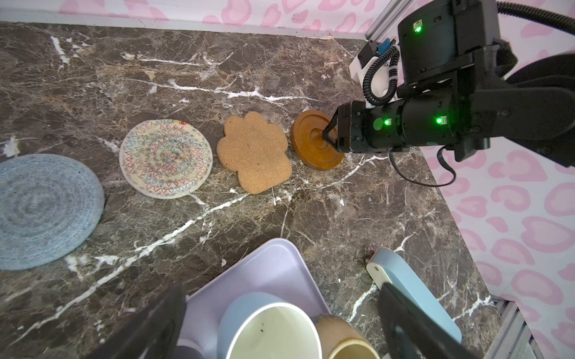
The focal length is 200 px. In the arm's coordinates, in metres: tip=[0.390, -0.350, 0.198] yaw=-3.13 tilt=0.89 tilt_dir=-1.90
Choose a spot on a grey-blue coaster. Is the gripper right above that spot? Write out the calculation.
Grey-blue coaster: at (47, 211)
Spot straight below the gripper: (222, 274)
Offset right in the picture ~ -0.178 m
Offset up in the picture ~ 0.058 m
Picture right, in the arm's axes = (cos(yaw), sin(yaw)) = (cos(-3.13), sin(-3.13)) = (-1.000, -0.012)
Picture up, in the arm's axes = (-sin(yaw), cos(yaw)) = (0.012, -1.000)
Move = offset right * picture right + offset up * picture up = -0.178 * (-1.000, -0.012) + 0.058 * (0.012, -1.000) = (0.179, -0.056) m
Goal = tip + move = (0.390, -0.350) + (0.179, -0.056) = (0.569, -0.406) m
Length of the move = sqrt(0.179**2 + (-0.056)**2) = 0.188 m
Lined up (within 0.02 m)? 0.188 >= 0.02, so no
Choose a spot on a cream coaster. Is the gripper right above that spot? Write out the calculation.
Cream coaster: at (165, 159)
Spot straight below the gripper: (222, 274)
Offset right in the picture ~ -0.084 m
Offset up in the picture ~ 0.129 m
Picture right, in the arm's axes = (cos(yaw), sin(yaw)) = (cos(-3.13), sin(-3.13)) = (-1.000, -0.012)
Picture up, in the arm's axes = (-sin(yaw), cos(yaw)) = (0.012, -1.000)
Move = offset right * picture right + offset up * picture up = -0.084 * (-1.000, -0.012) + 0.129 * (0.012, -1.000) = (0.086, -0.128) m
Goal = tip + move = (0.390, -0.350) + (0.086, -0.128) = (0.476, -0.478) m
Length of the move = sqrt(0.086**2 + (-0.128)**2) = 0.154 m
Lined up (within 0.02 m)? 0.154 >= 0.02, so no
